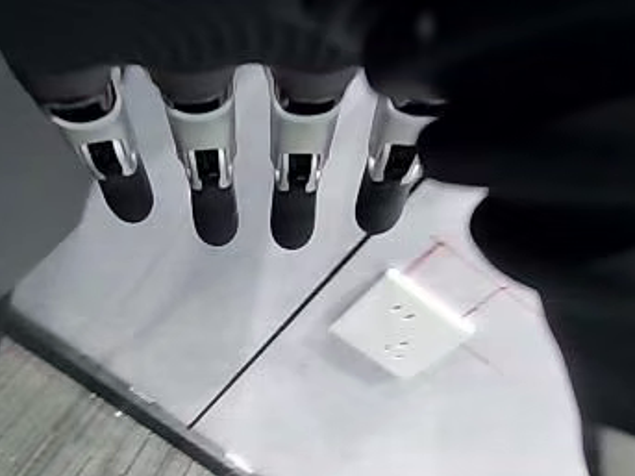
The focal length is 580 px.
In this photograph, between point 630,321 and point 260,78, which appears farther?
point 260,78

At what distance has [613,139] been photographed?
2.22 inches

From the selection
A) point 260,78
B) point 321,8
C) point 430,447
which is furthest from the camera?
point 430,447

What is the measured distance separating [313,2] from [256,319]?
1.539 feet

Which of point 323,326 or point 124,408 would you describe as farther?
point 124,408

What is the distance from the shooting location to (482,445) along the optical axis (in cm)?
51.8

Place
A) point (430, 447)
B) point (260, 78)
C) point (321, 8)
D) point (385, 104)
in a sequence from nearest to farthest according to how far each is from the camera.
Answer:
point (321, 8) → point (385, 104) → point (260, 78) → point (430, 447)

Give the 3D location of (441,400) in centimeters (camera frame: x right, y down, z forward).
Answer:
(10.8, 14.3, 50.3)

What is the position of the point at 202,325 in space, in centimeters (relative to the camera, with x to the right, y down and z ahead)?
(-11.0, 8.3, 54.4)

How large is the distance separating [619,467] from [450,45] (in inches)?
2.29

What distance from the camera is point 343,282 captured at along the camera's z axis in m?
0.469

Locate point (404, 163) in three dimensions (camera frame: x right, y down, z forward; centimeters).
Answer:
(2.0, -1.7, 14.4)

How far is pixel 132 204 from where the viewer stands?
15.0 cm

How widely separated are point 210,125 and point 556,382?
40.9 centimetres

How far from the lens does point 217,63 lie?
7.8 cm

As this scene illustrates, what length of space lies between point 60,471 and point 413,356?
0.418m

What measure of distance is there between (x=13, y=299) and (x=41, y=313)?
0.036 m

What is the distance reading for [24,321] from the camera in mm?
633

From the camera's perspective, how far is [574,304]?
6.8 centimetres

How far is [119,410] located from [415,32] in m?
0.707

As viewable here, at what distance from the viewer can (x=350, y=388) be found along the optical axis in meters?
0.529

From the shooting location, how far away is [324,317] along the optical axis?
0.494 m
